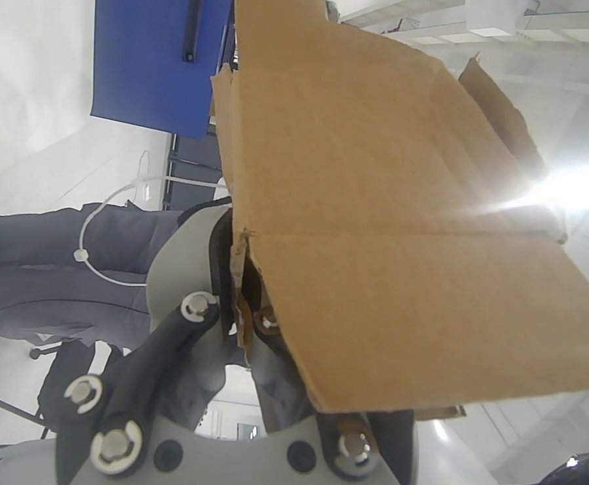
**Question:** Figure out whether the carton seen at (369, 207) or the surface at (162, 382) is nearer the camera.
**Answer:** surface at (162, 382)

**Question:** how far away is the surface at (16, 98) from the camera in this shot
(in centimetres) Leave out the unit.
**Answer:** 27.8

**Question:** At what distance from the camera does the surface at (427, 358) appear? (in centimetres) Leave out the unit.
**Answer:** 7.7

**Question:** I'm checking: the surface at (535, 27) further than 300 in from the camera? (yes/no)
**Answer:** no

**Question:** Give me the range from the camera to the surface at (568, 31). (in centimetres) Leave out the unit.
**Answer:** 419.5

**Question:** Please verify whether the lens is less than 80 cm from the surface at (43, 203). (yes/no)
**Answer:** no

